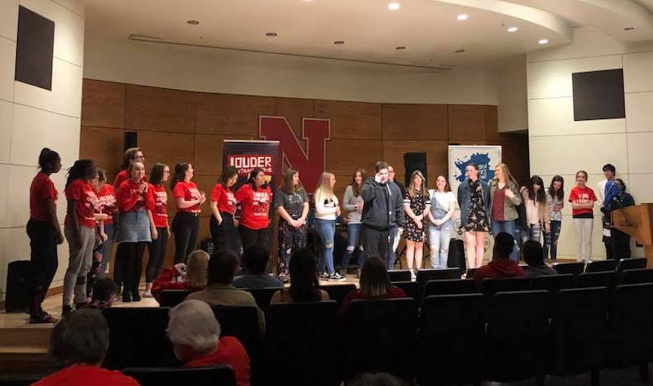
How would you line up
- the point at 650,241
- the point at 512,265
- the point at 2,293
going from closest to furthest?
the point at 512,265 < the point at 2,293 < the point at 650,241

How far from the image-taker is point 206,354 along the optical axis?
6.59 ft

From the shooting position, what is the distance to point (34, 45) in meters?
5.82

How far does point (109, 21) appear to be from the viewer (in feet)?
24.7

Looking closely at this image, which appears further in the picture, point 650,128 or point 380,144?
point 380,144

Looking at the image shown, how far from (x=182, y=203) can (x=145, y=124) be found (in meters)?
3.65

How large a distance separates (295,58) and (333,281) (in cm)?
463

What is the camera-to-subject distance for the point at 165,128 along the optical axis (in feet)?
29.2

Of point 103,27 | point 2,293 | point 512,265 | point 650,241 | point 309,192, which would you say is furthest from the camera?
point 309,192

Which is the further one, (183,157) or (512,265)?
(183,157)

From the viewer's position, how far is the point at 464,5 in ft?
23.1

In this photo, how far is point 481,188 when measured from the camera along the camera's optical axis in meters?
6.86

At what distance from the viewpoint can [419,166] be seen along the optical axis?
31.8ft

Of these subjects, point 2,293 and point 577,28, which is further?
point 577,28

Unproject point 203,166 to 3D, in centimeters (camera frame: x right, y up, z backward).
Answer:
(-214, 47, -921)

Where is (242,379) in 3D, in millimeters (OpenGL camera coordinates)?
(-336, -747, -2119)

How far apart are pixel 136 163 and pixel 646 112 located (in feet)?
25.6

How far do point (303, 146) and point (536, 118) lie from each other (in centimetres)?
418

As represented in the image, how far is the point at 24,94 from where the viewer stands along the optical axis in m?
5.71

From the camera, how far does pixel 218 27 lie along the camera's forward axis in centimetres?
781

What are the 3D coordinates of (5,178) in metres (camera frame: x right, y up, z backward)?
(-3.27, 0.15, -5.39)

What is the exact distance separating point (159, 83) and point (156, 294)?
6171 mm

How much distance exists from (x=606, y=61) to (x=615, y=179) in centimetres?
197
